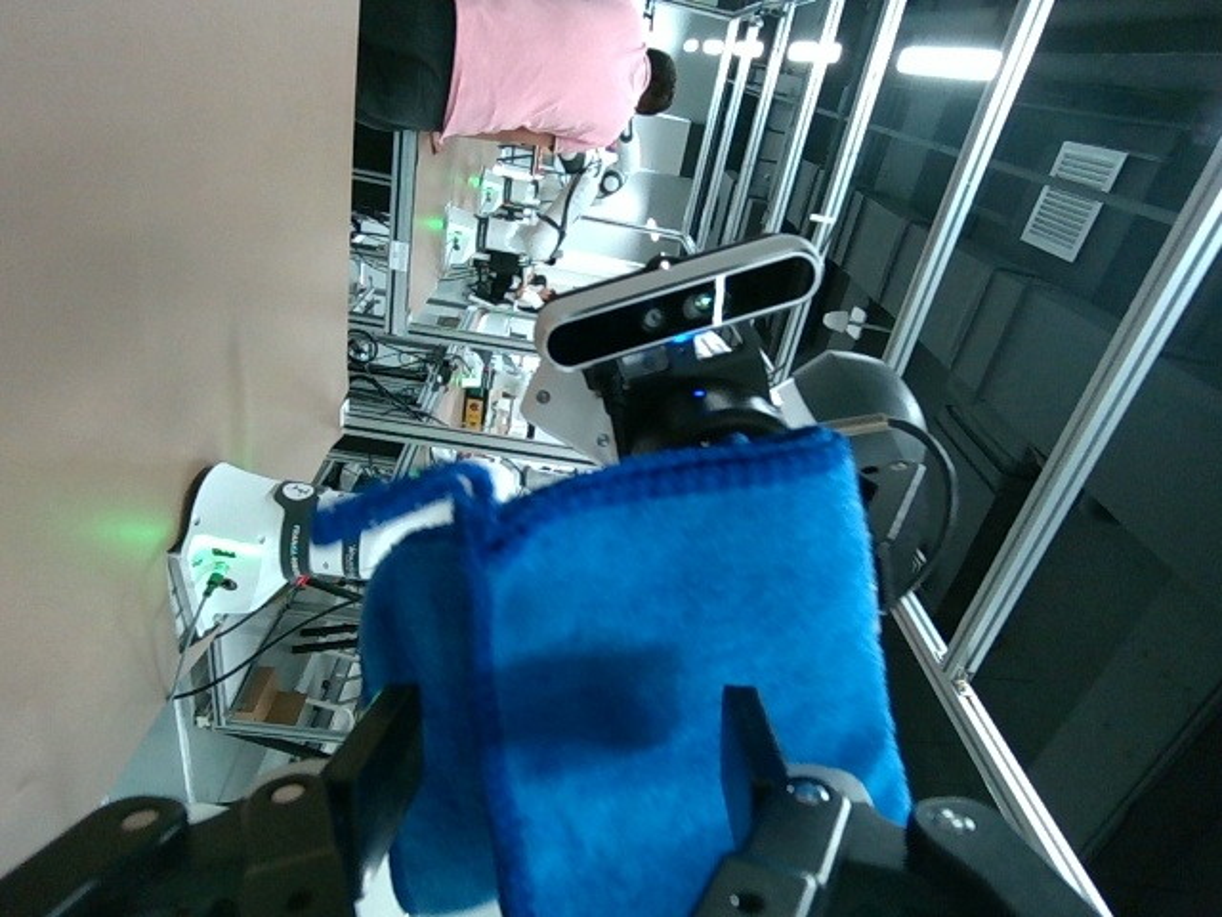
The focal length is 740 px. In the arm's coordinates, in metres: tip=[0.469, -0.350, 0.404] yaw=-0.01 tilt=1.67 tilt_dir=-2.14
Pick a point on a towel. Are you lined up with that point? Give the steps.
Towel: pixel (650, 669)
Spot straight below the gripper: (570, 746)
Offset right in the image: about 0.014 m
Offset up in the image: about -0.012 m (measured in the arm's xy plane; from this camera angle, the point appears above the landing spot)
Image right, in the arm's axes = (cos(yaw), sin(yaw)) = (cos(-0.01), sin(-0.01)) = (1.000, -0.010)
Image up, in the arm's axes = (-sin(yaw), cos(yaw)) = (0.010, 1.000)
Move = offset right * image right + offset up * image up = 0.014 * (1.000, -0.010) + (-0.012) * (0.010, 1.000) = (0.014, -0.012) m
Goal = tip + move = (0.469, -0.350) + (0.014, -0.012) = (0.483, -0.362) m
Distance to move = sqrt(0.014^2 + (-0.012)^2) = 0.018 m
Lined up (within 0.02 m)? 0.018 < 0.02, so yes
